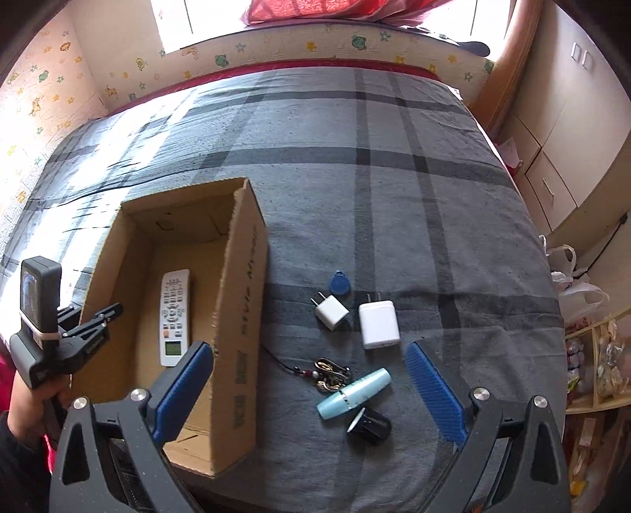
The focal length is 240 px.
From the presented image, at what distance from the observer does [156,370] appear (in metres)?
0.270

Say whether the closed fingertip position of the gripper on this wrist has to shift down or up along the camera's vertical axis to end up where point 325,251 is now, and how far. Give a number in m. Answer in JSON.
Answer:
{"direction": "up", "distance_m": 0.067}

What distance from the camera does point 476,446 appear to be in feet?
0.141

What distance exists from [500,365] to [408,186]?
12.53 inches

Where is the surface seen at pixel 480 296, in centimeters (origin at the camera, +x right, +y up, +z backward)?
(23.6, -3.1, -27.8)

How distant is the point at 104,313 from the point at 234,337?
0.642ft

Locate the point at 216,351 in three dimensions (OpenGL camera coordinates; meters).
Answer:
(-0.074, -0.061, -0.174)

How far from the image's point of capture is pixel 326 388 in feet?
0.829

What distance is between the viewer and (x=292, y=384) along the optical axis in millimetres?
260

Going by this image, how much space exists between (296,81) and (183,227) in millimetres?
611

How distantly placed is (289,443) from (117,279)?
12.14 inches

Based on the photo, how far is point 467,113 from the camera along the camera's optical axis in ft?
1.611

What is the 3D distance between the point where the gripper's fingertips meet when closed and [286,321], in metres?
0.167

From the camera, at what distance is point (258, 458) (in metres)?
0.216

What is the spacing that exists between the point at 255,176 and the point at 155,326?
1.003 feet

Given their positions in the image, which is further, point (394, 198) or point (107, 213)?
point (107, 213)

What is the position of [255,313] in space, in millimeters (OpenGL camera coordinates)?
(-63, -45, -269)

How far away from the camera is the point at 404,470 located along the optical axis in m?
0.196

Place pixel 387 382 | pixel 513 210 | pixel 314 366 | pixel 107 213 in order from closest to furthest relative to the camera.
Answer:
pixel 387 382
pixel 314 366
pixel 513 210
pixel 107 213

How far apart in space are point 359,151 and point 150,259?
0.431m

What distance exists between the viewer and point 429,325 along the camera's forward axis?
0.271 meters

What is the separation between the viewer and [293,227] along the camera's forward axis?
13.81 inches

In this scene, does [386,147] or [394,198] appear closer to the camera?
[394,198]

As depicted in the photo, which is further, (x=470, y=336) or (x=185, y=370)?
(x=470, y=336)

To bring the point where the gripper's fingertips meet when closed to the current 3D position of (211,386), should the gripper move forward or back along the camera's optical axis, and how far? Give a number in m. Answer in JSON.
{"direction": "forward", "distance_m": 0.028}

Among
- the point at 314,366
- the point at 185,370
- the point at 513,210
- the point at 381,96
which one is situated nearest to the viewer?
the point at 185,370

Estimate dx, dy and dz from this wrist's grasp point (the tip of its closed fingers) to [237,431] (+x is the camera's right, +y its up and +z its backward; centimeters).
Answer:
(-7.0, -11.2, -5.7)
